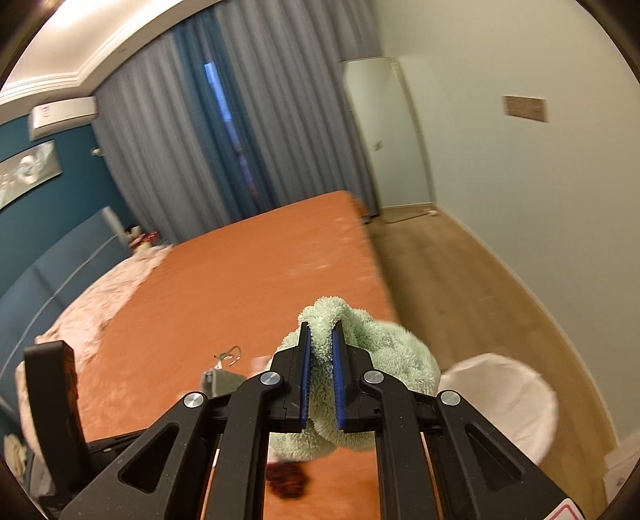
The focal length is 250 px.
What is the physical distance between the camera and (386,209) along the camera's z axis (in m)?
2.119

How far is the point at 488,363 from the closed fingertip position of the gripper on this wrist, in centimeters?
43.4

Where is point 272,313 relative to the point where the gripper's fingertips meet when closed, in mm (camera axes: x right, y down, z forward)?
(-153, 99, 621)

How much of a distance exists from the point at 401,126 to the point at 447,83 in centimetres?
73.9

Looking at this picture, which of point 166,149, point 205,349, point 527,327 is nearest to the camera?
point 205,349

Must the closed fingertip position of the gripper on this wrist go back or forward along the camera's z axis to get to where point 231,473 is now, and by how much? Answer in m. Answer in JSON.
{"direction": "back", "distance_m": 0.090}

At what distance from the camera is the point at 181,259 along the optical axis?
56.82 inches

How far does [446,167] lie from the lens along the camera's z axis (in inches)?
60.20

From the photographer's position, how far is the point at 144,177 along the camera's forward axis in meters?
1.835

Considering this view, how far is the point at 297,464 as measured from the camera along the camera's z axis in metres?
0.339

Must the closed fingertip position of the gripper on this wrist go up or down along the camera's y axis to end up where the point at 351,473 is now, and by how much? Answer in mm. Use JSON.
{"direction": "down", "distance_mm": 311}

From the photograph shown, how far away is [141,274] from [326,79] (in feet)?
6.617

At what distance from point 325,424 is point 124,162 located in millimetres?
2813

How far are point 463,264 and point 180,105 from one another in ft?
8.136

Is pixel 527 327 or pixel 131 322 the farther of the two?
pixel 131 322

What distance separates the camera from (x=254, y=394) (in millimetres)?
66

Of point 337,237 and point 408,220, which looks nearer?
point 337,237

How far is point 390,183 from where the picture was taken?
2.003m

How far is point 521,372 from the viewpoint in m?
0.326

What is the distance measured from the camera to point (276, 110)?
1.653m

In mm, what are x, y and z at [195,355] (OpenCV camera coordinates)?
(-397, 272, 679)

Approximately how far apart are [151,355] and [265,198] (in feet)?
5.315

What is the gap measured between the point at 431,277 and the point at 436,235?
1.633ft

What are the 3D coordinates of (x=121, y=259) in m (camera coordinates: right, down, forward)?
(-1.759, -0.084, 1.659)

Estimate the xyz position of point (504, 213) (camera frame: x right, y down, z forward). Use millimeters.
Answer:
(958, -293, 1019)

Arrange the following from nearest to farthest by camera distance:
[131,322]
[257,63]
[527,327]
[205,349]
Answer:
1. [205,349]
2. [527,327]
3. [131,322]
4. [257,63]

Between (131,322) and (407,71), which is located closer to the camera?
(131,322)
